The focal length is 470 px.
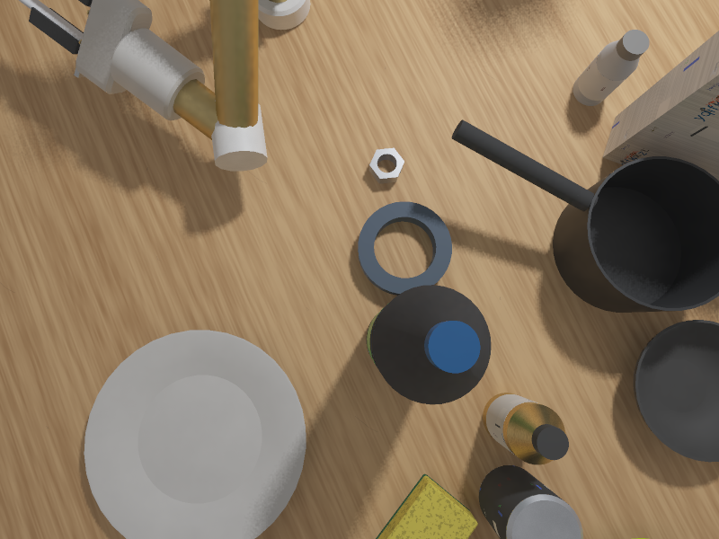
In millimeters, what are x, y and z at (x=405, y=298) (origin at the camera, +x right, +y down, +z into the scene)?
(34, 21, 340)

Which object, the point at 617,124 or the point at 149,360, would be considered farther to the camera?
the point at 617,124

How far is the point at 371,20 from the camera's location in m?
0.64

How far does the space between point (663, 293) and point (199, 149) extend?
0.62 metres

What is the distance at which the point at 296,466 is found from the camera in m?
0.54

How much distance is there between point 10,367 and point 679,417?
814 millimetres

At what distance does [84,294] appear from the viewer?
1.905 feet

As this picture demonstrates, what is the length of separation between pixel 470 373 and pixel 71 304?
1.669 feet

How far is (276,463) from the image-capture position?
544 millimetres

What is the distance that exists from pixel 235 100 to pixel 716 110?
1.569 feet

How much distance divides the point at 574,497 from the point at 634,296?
10.05 inches

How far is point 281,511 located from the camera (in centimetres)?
52.9

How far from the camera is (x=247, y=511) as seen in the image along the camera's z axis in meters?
0.54

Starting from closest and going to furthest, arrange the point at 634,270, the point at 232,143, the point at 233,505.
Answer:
the point at 232,143, the point at 233,505, the point at 634,270

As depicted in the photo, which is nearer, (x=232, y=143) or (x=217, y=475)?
(x=232, y=143)

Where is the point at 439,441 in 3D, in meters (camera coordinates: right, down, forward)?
(0.097, 0.207, 0.560)

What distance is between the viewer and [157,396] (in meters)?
0.56

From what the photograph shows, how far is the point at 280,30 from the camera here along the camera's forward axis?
63.2cm

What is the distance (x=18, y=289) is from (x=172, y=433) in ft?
0.87

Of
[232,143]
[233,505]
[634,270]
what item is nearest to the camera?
[232,143]

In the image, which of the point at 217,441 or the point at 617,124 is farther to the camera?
the point at 617,124

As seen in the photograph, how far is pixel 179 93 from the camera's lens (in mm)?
500

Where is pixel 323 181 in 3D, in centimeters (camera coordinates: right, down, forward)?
(-4.7, -11.5, 60.3)
